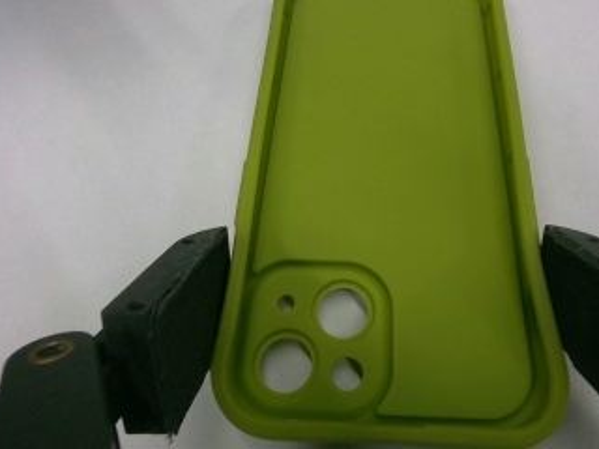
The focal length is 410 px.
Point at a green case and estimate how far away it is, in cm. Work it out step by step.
Location: (386, 208)
Opposite edges: (236, 223), (536, 223)
Apparent span = 536 - 236 = 300 px
Real span: about 6.9 cm
Distance from the camera = focal length * real span / apparent span = 410 * 6.9 / 300 = 9.4 cm
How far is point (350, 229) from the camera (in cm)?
9.8
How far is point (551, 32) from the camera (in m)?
0.15
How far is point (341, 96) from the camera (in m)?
0.12
